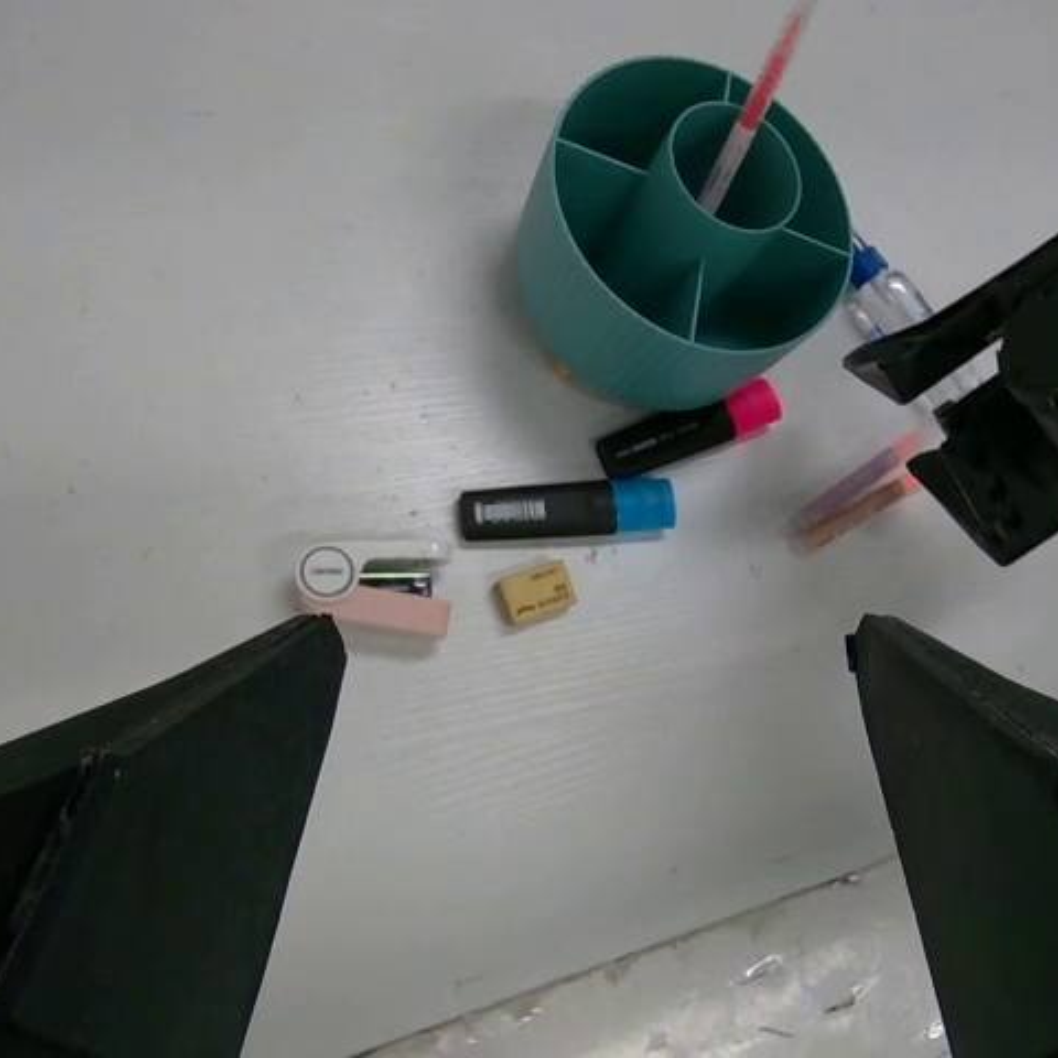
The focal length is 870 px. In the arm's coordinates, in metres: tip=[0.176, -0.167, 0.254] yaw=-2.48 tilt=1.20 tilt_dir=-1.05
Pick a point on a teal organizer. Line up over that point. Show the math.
Teal organizer: at (664, 303)
Spot straight below the gripper: (422, 729)
Offset right in the picture ≈ 0.090 m
Offset up in the picture ≈ 0.189 m
Picture right, in the arm's axes = (cos(yaw), sin(yaw)) = (cos(-2.48), sin(-2.48)) = (-0.789, -0.614)
Picture up, in the arm's axes = (-sin(yaw), cos(yaw)) = (0.614, -0.789)
Move = offset right × picture right + offset up × picture up = 0.090 × (-0.789, -0.614) + 0.189 × (0.614, -0.789) = (0.045, -0.204) m
Goal = tip + move = (0.176, -0.167) + (0.045, -0.204) = (0.221, -0.371) m
Length of the move = √(0.045² + (-0.204)²) = 0.209 m
Lined up to begin with (within 0.02 m)? 0.209 ≥ 0.02, so no
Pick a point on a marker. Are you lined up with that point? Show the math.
Marker: at (664, 439)
Spot straight below the gripper: (422, 729)
Offset right in the picture ≈ 0.110 m
Offset up in the picture ≈ 0.144 m
Picture right, in the arm's axes = (cos(yaw), sin(yaw)) = (cos(-2.48), sin(-2.48)) = (-0.789, -0.614)
Picture up, in the arm's axes = (-sin(yaw), cos(yaw)) = (0.614, -0.789)
Move = offset right × picture right + offset up × picture up = 0.110 × (-0.789, -0.614) + 0.144 × (0.614, -0.789) = (0.002, -0.181) m
Goal = tip + move = (0.176, -0.167) + (0.002, -0.181) = (0.178, -0.348) m
Length of the move = √(0.002² + (-0.181)²) = 0.181 m
Lined up (within 0.02 m)? 0.181 ≥ 0.02, so no
